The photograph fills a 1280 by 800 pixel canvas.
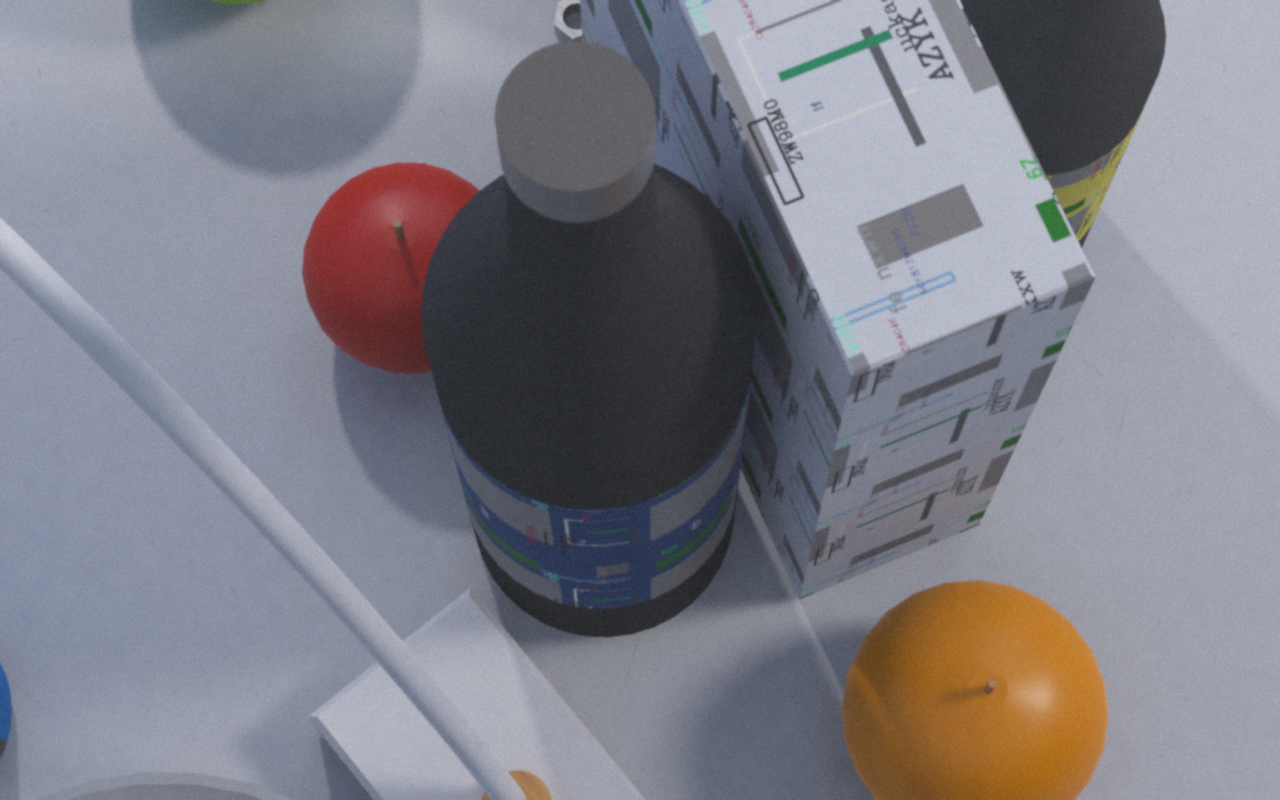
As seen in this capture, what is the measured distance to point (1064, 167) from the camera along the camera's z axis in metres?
0.71

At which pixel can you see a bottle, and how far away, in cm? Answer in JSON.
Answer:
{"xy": [592, 354], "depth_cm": 58.7}

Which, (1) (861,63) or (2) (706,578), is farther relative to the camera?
(2) (706,578)

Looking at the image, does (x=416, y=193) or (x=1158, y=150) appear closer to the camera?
(x=416, y=193)

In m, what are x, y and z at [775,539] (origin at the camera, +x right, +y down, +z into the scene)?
(0.039, 0.040, 0.797)

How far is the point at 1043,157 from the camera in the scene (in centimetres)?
70.0

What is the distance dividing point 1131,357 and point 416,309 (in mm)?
212

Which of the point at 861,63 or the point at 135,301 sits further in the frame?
the point at 135,301

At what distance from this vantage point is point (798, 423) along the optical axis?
2.219 ft

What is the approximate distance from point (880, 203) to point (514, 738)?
0.23m

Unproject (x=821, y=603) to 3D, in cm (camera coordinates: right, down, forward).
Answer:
(5.2, 5.8, 79.8)

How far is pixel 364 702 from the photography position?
0.77 m

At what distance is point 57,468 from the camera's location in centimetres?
81.1

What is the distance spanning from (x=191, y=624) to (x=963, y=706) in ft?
0.74

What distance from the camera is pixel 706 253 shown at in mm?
603

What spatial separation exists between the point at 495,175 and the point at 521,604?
0.13 metres

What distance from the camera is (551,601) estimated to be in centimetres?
76.1

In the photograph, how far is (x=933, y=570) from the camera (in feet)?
2.63
